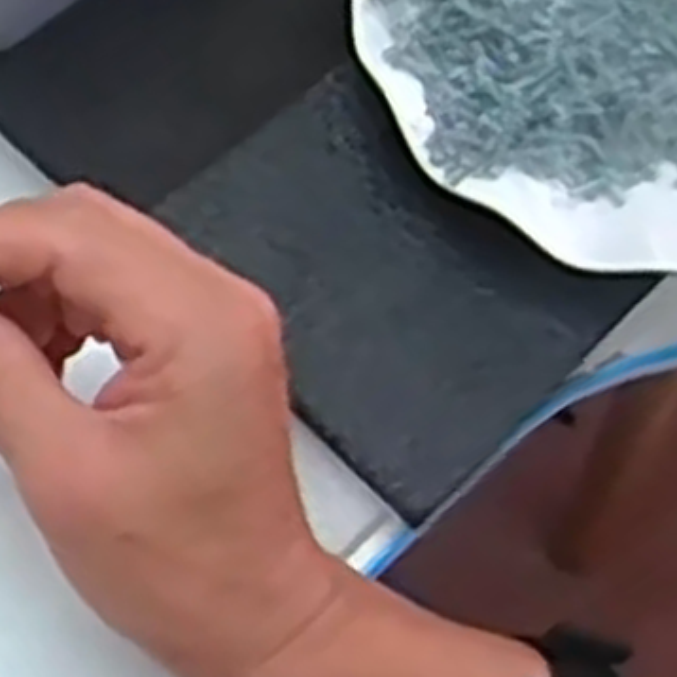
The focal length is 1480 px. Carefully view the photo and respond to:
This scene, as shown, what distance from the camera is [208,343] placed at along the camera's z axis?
0.336 m

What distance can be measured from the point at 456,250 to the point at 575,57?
0.071 metres

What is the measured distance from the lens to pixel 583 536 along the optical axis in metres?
1.176

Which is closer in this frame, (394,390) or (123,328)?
(123,328)

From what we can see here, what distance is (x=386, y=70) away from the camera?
0.444 meters

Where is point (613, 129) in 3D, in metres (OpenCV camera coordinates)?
(0.083, -0.063, 0.452)

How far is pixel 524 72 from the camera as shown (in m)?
0.447

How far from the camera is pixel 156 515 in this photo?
33.6cm

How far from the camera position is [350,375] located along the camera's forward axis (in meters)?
0.426

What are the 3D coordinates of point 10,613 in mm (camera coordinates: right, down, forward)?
(-88, 73, 399)

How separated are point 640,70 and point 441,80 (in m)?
0.067

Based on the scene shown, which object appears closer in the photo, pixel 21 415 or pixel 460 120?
pixel 21 415

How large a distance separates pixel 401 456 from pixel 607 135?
118mm

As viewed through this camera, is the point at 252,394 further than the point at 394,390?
No

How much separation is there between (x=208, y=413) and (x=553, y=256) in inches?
5.34

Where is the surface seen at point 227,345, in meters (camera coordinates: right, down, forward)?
(-0.025, 0.001, 0.339)

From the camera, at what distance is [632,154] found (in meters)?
0.453

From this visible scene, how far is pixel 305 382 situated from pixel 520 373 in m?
0.062

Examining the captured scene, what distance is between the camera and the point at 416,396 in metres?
0.427

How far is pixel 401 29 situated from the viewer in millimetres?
451

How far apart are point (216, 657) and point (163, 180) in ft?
0.502
